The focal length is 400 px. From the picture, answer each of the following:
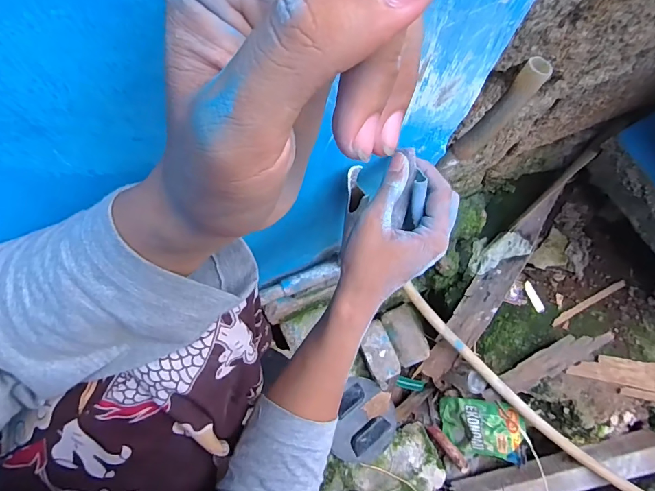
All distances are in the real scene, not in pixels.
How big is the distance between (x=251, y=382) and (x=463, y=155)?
30.3cm

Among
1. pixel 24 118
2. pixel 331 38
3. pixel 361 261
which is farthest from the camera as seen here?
pixel 361 261

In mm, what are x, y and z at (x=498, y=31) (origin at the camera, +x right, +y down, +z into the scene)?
(101, -127, 236)

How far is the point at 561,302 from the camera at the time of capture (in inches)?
27.39

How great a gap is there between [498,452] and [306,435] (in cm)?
51.0

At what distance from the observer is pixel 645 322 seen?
0.677 meters

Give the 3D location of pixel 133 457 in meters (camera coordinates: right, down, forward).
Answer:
(-0.144, 0.158, 0.296)

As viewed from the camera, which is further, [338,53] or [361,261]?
[361,261]

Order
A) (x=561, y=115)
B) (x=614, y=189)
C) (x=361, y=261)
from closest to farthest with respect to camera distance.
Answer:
(x=361, y=261)
(x=561, y=115)
(x=614, y=189)

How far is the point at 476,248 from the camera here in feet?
2.370

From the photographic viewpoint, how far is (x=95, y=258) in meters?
0.178

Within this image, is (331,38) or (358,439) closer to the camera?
(331,38)

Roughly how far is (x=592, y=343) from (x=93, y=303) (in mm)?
725

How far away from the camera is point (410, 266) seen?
0.319m

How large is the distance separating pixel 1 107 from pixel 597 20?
40.1 cm

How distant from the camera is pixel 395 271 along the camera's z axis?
31.9 cm

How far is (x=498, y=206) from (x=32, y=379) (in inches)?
27.88

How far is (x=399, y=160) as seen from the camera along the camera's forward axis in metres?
0.328

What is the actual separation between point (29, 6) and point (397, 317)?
66.9cm

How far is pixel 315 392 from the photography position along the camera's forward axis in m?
0.338

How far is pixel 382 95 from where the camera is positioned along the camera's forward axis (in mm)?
103

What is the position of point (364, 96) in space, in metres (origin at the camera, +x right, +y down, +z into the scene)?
(0.010, -0.038, 0.102)

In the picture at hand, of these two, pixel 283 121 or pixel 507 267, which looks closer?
pixel 283 121
